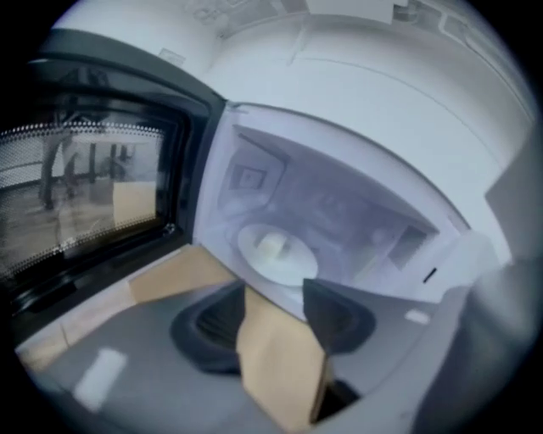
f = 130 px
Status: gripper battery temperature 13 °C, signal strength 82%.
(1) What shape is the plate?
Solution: Round
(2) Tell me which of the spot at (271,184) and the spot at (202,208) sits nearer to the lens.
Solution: spot at (202,208)
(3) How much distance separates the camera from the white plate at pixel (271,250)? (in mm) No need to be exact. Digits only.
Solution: 198
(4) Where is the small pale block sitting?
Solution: The small pale block is on the plate inside the microwave.
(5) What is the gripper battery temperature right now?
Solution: The gripper battery temperature is 13 °C.
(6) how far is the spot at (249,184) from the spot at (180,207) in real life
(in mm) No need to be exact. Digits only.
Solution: 182
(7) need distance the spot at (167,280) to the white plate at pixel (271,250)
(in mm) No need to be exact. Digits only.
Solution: 167
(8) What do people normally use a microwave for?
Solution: A microwave is normally used to heat or cook food.
